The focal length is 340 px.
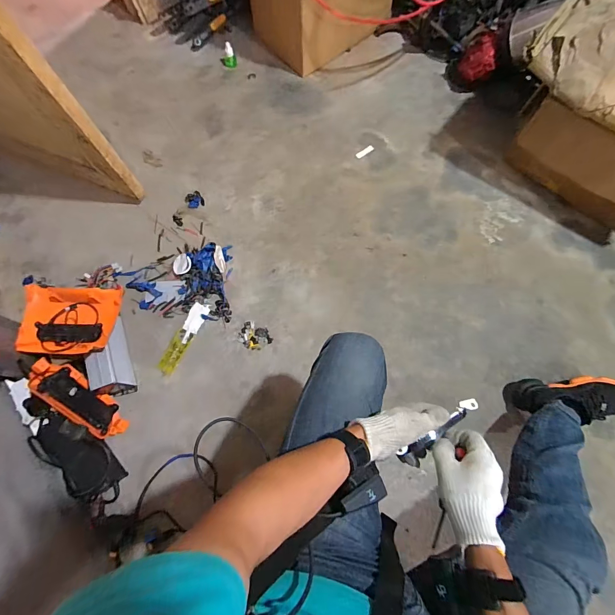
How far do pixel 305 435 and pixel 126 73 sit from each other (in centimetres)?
153.0

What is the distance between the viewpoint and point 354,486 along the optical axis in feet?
1.459

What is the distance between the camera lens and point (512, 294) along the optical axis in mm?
1015

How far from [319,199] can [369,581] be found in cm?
98.4

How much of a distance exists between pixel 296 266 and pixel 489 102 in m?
0.862

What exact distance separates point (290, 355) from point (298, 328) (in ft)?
0.271

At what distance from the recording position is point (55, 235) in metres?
1.089

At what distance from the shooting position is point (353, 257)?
1.069m

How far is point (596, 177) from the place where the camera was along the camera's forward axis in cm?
98.0

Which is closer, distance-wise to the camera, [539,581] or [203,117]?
[539,581]

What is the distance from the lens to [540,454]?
72.3 cm

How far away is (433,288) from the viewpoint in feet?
3.417

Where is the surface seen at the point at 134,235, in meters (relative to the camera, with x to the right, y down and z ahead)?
(-0.561, -0.234, 1.099)

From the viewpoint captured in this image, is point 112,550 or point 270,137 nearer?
point 112,550

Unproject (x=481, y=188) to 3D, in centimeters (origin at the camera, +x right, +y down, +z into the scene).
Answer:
(59.8, -40.9, 116.9)

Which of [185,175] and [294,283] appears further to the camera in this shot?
[185,175]

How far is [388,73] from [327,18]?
0.285m

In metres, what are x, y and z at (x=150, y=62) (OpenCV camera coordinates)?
(-0.613, -0.959, 1.330)

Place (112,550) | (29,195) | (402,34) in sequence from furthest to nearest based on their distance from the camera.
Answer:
(402,34), (29,195), (112,550)

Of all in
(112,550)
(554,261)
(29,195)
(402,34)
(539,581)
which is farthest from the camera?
(402,34)

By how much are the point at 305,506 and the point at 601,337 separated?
105.0cm

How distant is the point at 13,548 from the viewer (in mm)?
644

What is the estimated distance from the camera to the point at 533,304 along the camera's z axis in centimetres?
100.2
